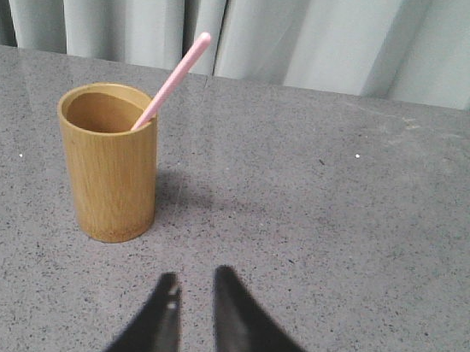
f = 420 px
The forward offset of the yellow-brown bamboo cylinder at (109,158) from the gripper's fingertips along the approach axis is 220 mm.
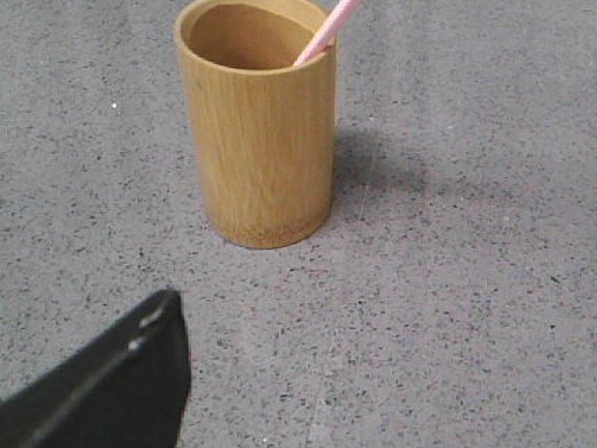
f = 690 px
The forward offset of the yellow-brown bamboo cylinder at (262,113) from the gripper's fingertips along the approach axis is 220 mm.
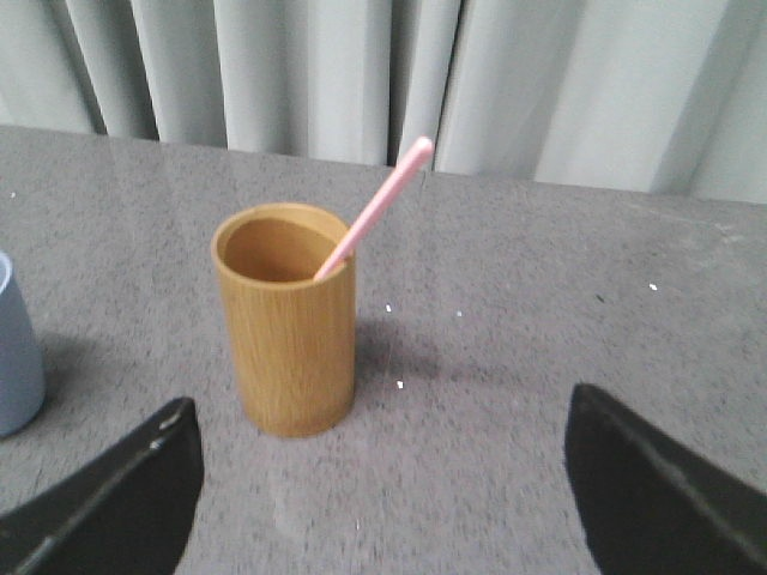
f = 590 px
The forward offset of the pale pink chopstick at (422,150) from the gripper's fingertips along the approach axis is 160 mm.
